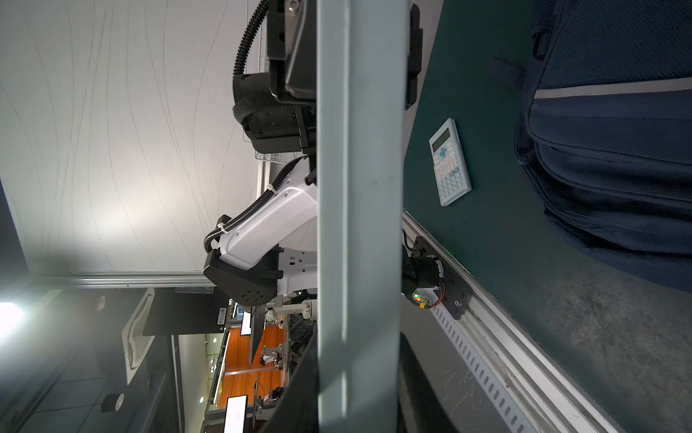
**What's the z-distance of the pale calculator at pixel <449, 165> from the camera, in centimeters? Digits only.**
51.4

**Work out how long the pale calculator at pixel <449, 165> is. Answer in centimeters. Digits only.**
17.1

